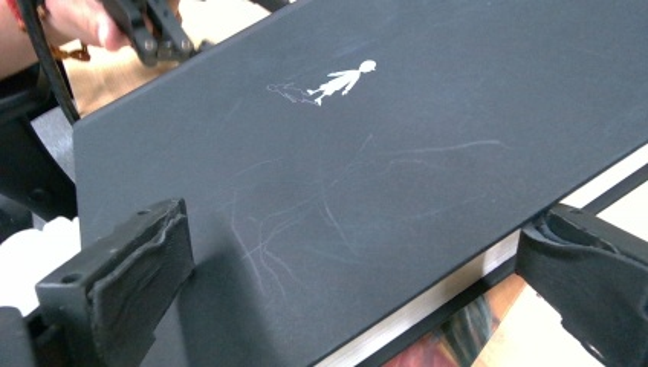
Query: Need the farther of the point at (104, 75) and the point at (544, 182) from the camera.
Result: point at (104, 75)
Query: Please compare the point at (483, 129) and the point at (49, 239) and say which is nearer to the camera.
Result: point at (483, 129)
Query: Which of the point at (252, 272) or the point at (569, 20) is the shorter distance from the camera?
Result: point at (252, 272)
Query: Measure the straight-line distance from the point at (216, 207) to the point at (104, 75). Give it in mm. Digits only.
Result: 346
